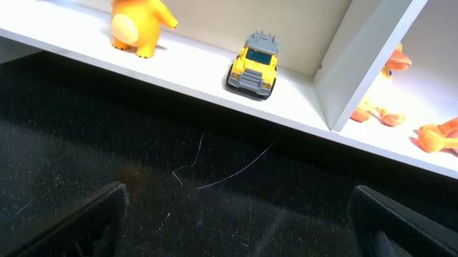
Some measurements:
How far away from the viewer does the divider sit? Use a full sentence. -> The divider sits 264 mm from the camera.
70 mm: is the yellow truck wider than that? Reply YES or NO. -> NO
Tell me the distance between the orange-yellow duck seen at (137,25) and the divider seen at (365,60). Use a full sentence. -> In the real scene, the orange-yellow duck and the divider are separated by 287 mm, point to point.
